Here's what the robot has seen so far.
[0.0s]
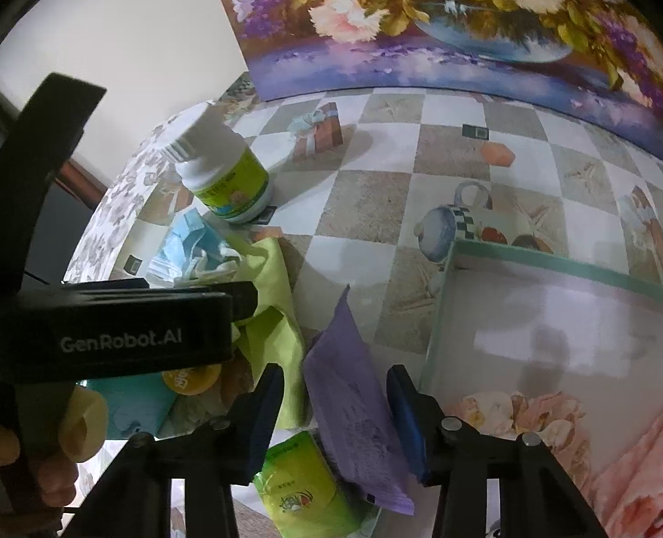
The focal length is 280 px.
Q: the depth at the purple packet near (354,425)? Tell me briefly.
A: 103 mm from the camera.
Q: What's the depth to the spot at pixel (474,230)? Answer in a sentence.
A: I'd say 167 mm.
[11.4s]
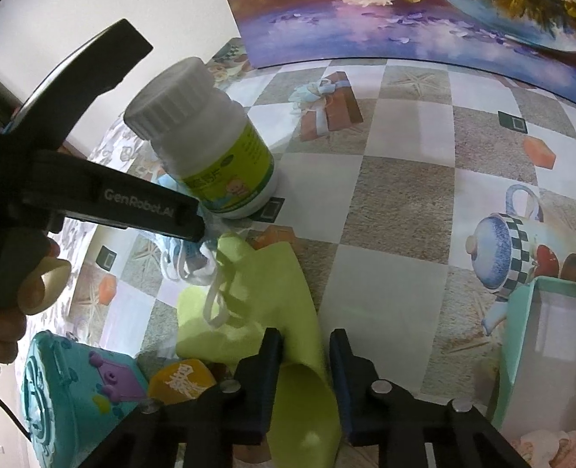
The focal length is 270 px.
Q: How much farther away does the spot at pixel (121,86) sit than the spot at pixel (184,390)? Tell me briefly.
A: Looks like 399 mm.
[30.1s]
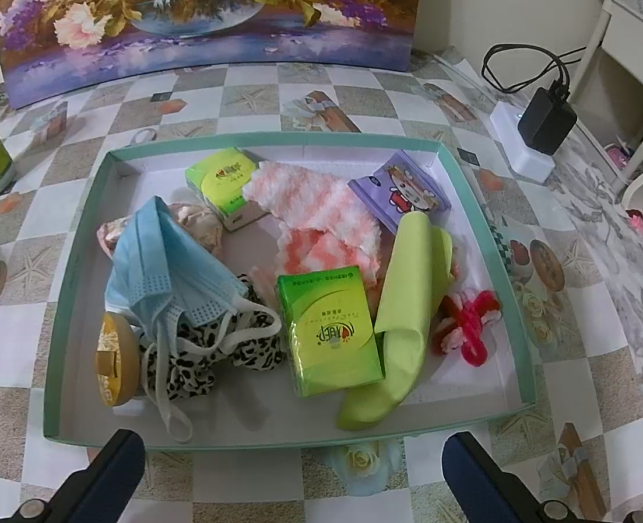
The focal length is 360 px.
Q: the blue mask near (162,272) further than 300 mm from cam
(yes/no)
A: no
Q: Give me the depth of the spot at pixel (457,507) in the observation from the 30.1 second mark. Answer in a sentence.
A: I'd estimate 164 mm.
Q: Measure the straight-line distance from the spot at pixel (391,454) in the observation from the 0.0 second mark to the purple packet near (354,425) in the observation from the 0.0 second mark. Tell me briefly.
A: Somewhere around 21 mm.
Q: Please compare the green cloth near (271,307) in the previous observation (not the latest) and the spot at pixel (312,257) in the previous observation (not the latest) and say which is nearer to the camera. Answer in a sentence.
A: I'd say the green cloth near (271,307) in the previous observation (not the latest).
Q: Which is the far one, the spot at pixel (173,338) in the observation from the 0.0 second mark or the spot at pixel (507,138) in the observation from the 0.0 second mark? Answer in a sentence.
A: That would be the spot at pixel (507,138) in the observation from the 0.0 second mark.
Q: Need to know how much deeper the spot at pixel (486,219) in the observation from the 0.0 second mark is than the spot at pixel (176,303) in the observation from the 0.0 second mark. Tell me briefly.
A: About 90 mm.
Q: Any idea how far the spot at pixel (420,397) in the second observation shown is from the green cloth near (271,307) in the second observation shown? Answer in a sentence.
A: The distance is about 88 mm.
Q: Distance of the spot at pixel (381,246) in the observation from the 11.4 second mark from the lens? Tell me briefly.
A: Depth: 139 mm.
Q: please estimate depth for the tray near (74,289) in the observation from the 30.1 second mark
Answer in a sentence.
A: That's 197 mm.
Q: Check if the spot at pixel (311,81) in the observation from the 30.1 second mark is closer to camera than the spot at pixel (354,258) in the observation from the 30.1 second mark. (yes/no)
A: no
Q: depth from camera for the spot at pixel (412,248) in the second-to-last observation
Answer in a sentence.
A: The spot at pixel (412,248) in the second-to-last observation sits about 132 mm away.
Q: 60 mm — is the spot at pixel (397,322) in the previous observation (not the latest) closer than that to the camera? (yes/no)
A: no
